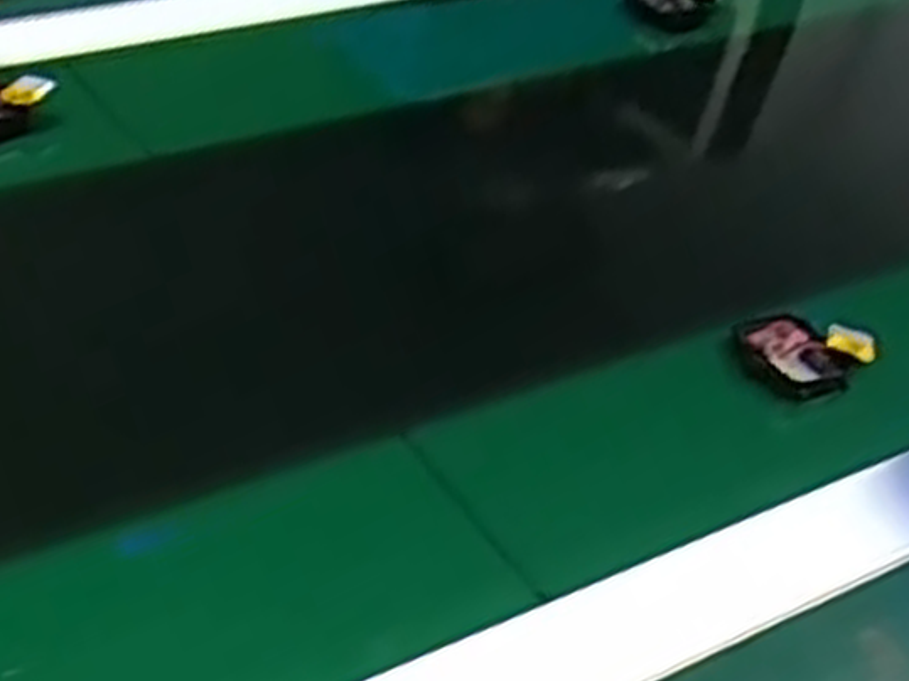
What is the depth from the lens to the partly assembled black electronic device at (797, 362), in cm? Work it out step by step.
Edges: (732, 334), (873, 363)
Actual size across the line of sight ≈ 6.1 cm
Apparent size = √((873 - 732)² + (363 - 334)²) = 144 px
Focal length ≈ 1350 px
Depth = focal length × actual size / apparent size = 1350 × 6.1 / 144 = 57.2 cm
